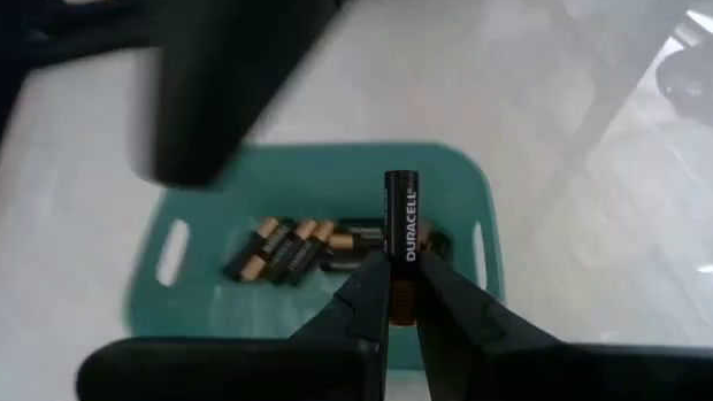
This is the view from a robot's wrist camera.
> Tell me how far into the scene point [396, 114] sits, measured from the camera.
[A] 40.1 centimetres
[B] 27.1 centimetres
[B] 27.1 centimetres
> Tell me the distance from the viewpoint to the green tray near [462, 179].
[A] 20.7 centimetres
[B] 32.8 centimetres
[C] 13.1 centimetres
[A] 20.7 centimetres
> Need the farther of point [373, 240] and point [51, 129] from the camera.
[A] point [51, 129]
[B] point [373, 240]
[A] point [51, 129]
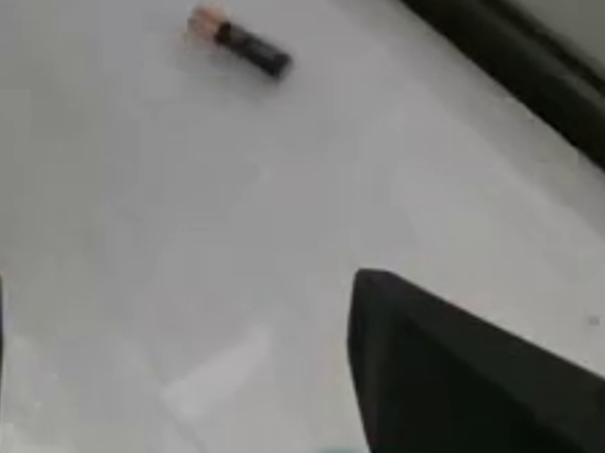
> Tell me how far into the scene point [568, 248] sits, measured from the camera.
[A] 62.6 centimetres
[B] 16.0 centimetres
[C] 31.7 centimetres
[C] 31.7 centimetres
> Tell me the distance from the viewpoint to point [52, 74].
[A] 31.9 centimetres
[B] 66.7 centimetres
[A] 31.9 centimetres
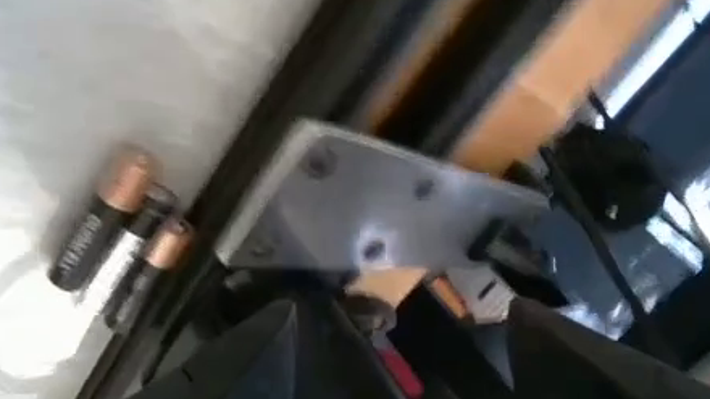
> Tell me how far into the scene the metal bracket near [376, 233] sits, measured from the camera.
[A] 20.0 centimetres
[B] 41.7 centimetres
[A] 20.0 centimetres
> Tell me the distance from the viewpoint to point [155, 270].
[A] 30.0 centimetres
[B] 16.5 centimetres
[C] 54.4 centimetres
[D] 9.1 centimetres
[B] 16.5 centimetres
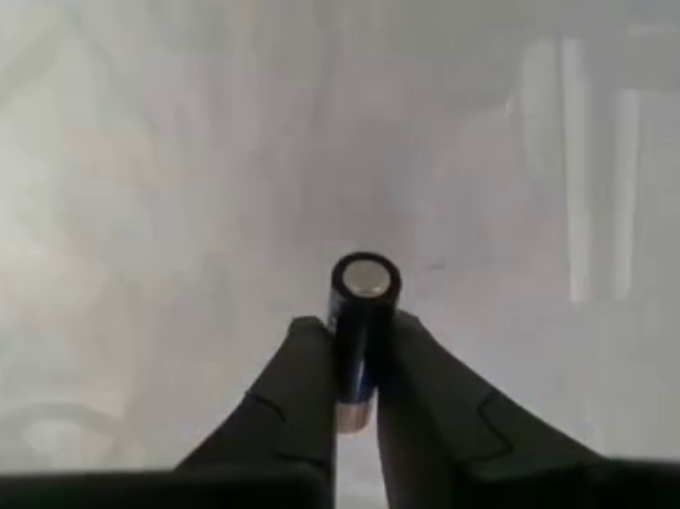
> Tell me how far into the scene point [36, 339] sits, measured from the camera.
[A] 7.4 centimetres
[B] 60.6 centimetres
[C] 14.9 centimetres
[D] 30.1 centimetres
[C] 14.9 centimetres
> Tell me the distance from the viewpoint to point [336, 184].
[A] 24.0 centimetres
[B] 11.4 centimetres
[B] 11.4 centimetres
